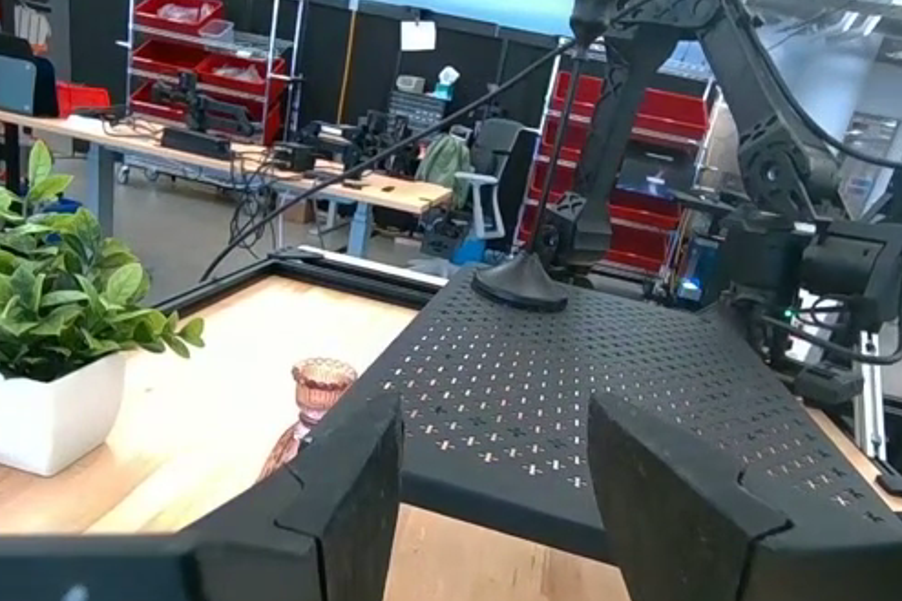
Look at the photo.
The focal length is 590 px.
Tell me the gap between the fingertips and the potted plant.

291 millimetres

